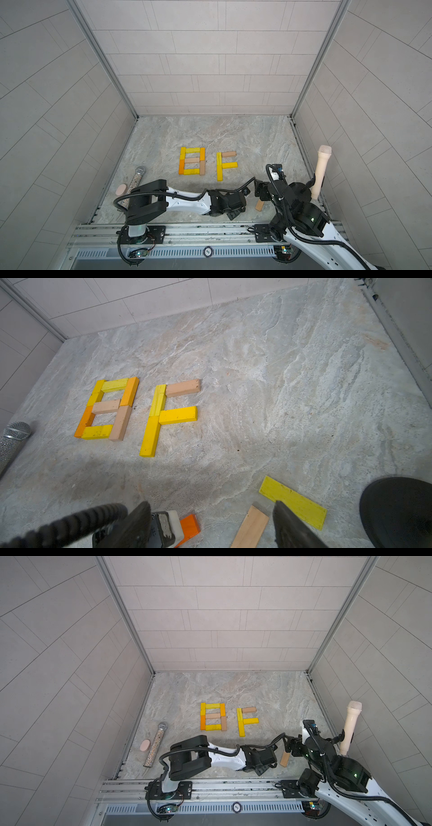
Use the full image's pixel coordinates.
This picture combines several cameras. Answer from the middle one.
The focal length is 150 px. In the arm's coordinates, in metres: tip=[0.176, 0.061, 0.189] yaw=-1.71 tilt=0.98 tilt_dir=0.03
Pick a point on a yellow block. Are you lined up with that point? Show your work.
Yellow block: at (293, 502)
Going straight down, the gripper lands at: (236, 510)
Gap right in the picture ≈ 0.088 m
Gap up in the picture ≈ 0.009 m
Picture right, in the arm's axes = (cos(yaw), sin(yaw)) = (cos(-1.71), sin(-1.71)) = (-0.139, -0.990)
Picture up, in the arm's axes = (-sin(yaw), cos(yaw)) = (0.990, -0.139)
Move = gap right × picture right + gap up × picture up = 0.088 × (-0.139, -0.990) + 0.009 × (0.990, -0.139) = (-0.003, -0.088) m
New position = tip + move = (0.176, 0.061) + (-0.003, -0.088) = (0.173, -0.027) m
Length of the move = √((-0.003)² + (-0.088)²) = 0.088 m
Lined up (within 0.02 m)? 0.088 ≥ 0.02, so no
